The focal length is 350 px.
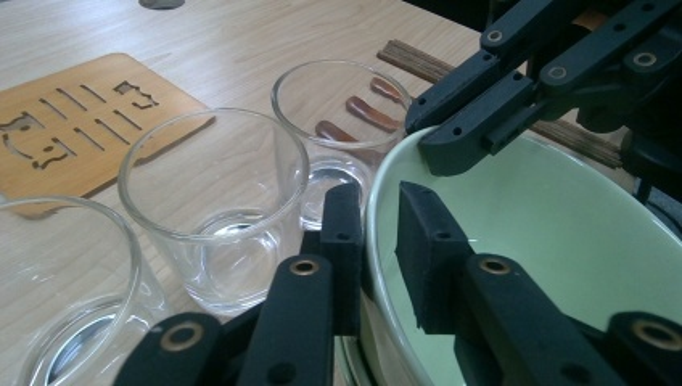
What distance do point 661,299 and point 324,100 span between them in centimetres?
18.1

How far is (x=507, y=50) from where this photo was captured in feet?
0.422

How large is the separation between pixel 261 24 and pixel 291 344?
0.413 metres

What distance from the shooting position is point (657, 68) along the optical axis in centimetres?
10.5

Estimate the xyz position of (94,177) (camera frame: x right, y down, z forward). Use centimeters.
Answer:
(-16.3, -1.0, 22.8)

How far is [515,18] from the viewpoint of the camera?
13.1cm

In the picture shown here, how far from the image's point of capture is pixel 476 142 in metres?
0.102

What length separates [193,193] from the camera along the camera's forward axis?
0.184m

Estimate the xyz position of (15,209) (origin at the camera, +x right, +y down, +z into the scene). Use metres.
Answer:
(-0.113, 0.006, 0.119)

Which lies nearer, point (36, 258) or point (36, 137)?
point (36, 258)

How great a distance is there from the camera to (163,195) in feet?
0.539

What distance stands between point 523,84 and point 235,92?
256 millimetres

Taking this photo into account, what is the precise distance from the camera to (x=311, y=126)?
0.737 feet

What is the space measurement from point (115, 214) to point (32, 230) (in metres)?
0.033

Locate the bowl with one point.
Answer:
(546,242)

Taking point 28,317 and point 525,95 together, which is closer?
point 525,95

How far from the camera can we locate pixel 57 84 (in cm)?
28.5

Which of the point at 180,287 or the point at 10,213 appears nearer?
the point at 10,213
